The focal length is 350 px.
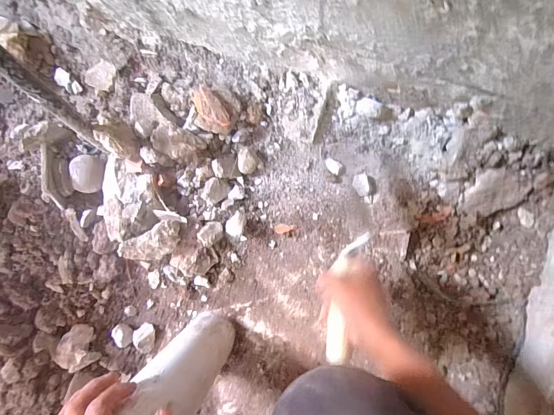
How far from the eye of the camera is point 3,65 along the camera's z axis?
1.234ft

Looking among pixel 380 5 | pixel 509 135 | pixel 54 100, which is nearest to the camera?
pixel 380 5

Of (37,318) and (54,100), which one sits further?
(37,318)

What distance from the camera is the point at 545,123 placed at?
0.457m

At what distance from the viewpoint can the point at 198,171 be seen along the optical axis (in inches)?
23.58

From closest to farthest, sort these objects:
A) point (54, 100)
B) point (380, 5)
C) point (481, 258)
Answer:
point (380, 5) < point (54, 100) < point (481, 258)

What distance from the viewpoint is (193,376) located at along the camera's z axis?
17.01 inches

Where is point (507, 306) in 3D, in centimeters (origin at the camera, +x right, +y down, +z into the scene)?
(38.2, 16.5, 58.5)

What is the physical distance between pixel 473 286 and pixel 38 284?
2.537 ft

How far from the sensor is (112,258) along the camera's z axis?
0.618 m

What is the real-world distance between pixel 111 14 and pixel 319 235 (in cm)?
50.3

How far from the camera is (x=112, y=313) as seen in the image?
0.637 m

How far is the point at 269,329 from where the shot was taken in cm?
61.8

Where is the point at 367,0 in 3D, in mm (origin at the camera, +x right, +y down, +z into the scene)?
(88, -200, 341)

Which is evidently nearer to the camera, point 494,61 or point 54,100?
point 494,61

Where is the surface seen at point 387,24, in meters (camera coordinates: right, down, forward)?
(0.114, -0.189, 0.365)

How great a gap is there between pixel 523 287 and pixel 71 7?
0.881m

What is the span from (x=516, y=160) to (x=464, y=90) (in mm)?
179

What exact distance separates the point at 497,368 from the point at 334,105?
49.7 cm

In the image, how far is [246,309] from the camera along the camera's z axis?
627mm

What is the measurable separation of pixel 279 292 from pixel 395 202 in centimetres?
25.0

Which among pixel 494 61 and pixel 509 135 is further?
pixel 509 135

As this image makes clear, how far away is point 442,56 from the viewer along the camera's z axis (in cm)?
38.7
